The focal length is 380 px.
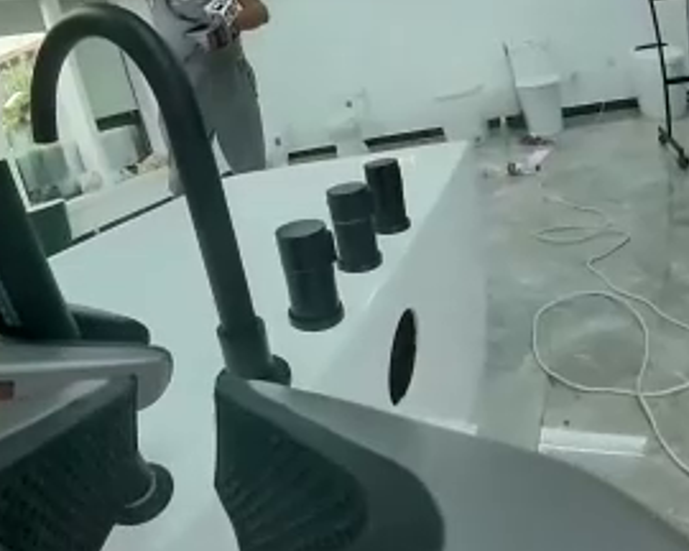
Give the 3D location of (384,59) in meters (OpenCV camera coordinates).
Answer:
(0.537, -2.159, 3.796)

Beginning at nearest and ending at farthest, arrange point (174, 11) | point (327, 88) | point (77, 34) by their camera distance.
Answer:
point (77, 34) < point (174, 11) < point (327, 88)

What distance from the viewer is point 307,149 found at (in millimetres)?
4640

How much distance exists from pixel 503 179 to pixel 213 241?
246.7 cm

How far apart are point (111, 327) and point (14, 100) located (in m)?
3.80

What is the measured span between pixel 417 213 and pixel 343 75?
4.03m

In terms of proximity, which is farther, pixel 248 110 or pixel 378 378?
pixel 248 110

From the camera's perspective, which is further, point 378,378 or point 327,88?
point 327,88

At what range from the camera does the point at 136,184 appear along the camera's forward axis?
11.314ft

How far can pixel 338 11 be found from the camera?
363.0cm

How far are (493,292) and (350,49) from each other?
3.40 meters

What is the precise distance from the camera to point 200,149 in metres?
0.20

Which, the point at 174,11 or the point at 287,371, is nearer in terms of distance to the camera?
the point at 287,371

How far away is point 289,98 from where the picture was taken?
14.279 ft

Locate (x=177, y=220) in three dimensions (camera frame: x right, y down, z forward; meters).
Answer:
(-0.375, -0.120, 0.826)

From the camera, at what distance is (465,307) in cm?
80.9

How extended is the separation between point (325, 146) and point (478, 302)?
3941mm

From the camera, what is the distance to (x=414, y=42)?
360.7 cm

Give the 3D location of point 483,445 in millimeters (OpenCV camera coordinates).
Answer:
(37, 43, 104)

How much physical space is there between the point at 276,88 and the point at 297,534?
486.7 cm

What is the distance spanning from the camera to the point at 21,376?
0.335 ft

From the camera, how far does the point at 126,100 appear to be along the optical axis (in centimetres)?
340.3

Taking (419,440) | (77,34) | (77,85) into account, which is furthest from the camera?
(77,85)
